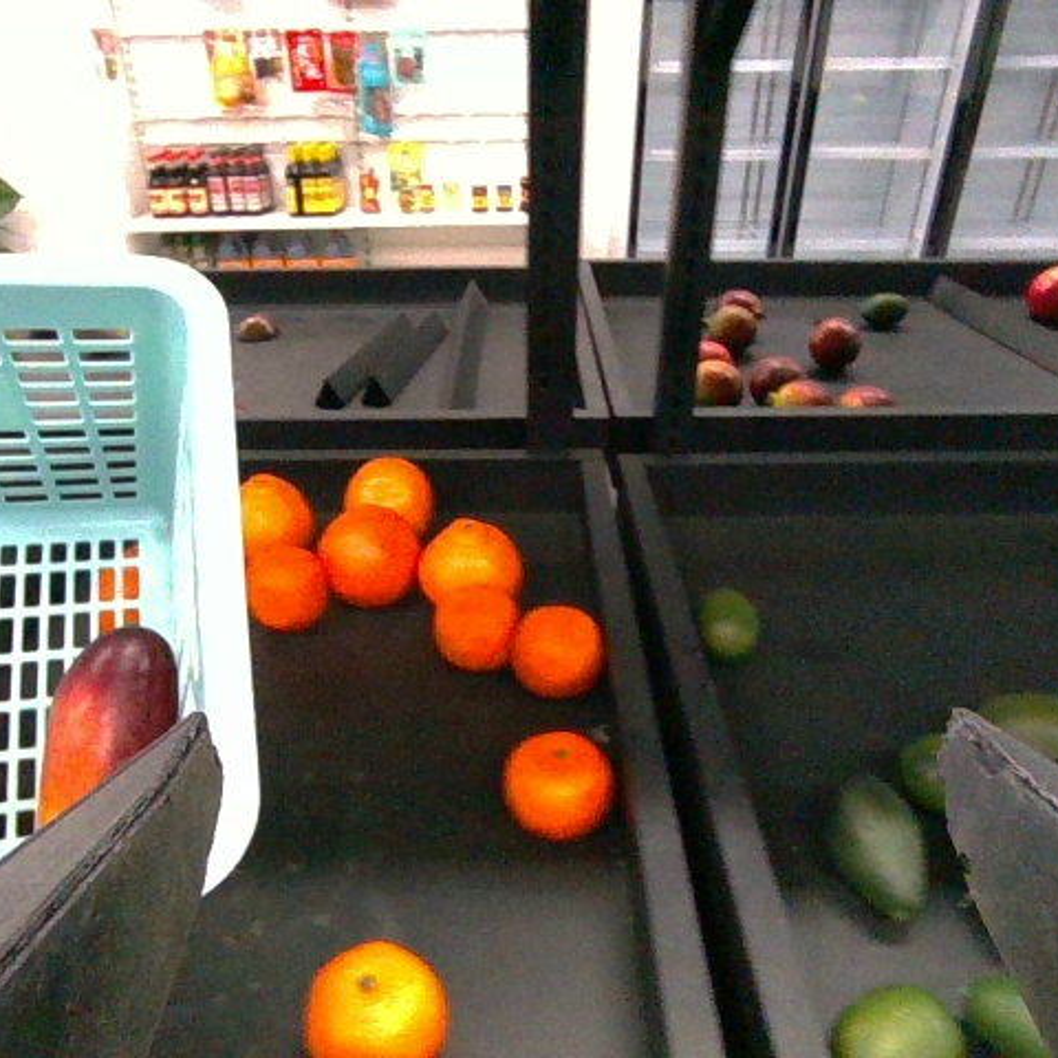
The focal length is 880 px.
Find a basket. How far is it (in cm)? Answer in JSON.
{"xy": [9, 446], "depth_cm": 45.7}
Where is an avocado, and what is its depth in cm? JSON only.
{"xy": [871, 827], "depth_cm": 57.3}
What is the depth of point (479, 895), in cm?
58.0
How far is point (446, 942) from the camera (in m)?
0.552
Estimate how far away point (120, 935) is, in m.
0.079
